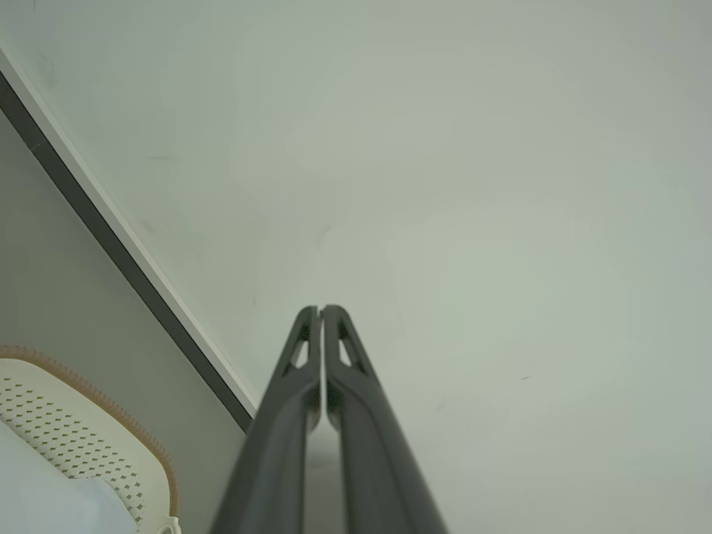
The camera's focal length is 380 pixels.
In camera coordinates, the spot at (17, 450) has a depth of 0.34 metres.
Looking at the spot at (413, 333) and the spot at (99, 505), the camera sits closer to the spot at (99, 505).
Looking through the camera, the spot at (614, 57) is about 0.49 metres away.
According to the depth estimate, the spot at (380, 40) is 0.49 metres from the camera.
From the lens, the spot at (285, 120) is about 0.53 metres away.
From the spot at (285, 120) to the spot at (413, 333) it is 0.41 metres.
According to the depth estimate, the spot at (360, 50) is 0.49 metres from the camera.
